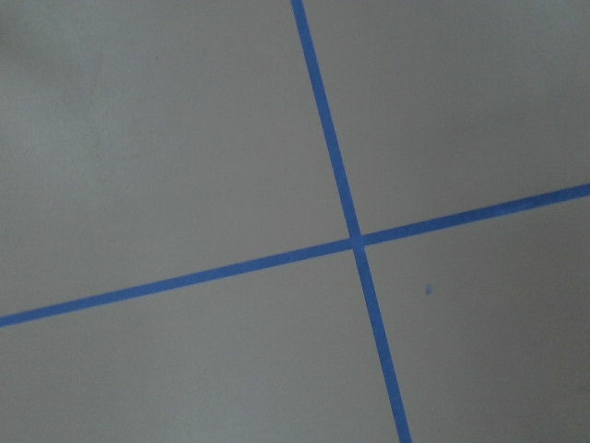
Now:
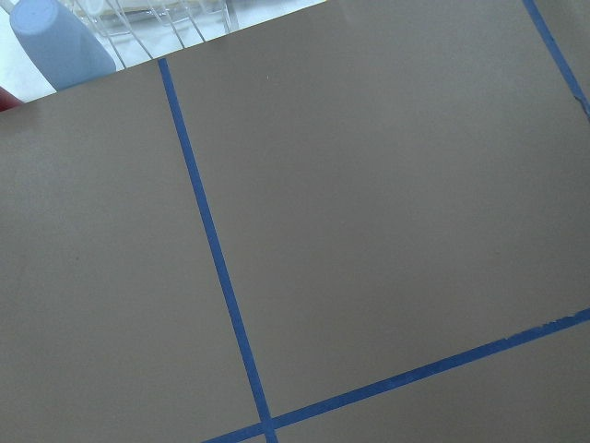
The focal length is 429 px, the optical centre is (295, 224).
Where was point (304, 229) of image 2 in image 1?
out of view
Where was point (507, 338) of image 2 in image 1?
out of view
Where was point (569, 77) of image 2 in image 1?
out of view
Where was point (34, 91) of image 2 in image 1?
out of view
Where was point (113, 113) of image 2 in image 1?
out of view
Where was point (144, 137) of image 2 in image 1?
out of view
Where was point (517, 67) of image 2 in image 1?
out of view
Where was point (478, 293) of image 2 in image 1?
out of view
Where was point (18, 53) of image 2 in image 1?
out of view
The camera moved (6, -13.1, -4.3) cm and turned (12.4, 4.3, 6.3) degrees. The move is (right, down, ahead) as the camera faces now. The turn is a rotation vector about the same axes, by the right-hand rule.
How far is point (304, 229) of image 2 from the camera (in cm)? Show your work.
In image 1: out of view, so can't triangulate
Depth by eye ≈ 43.1 cm
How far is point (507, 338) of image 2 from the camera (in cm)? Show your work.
In image 1: out of view, so can't triangulate
Depth by eye ≈ 39.7 cm
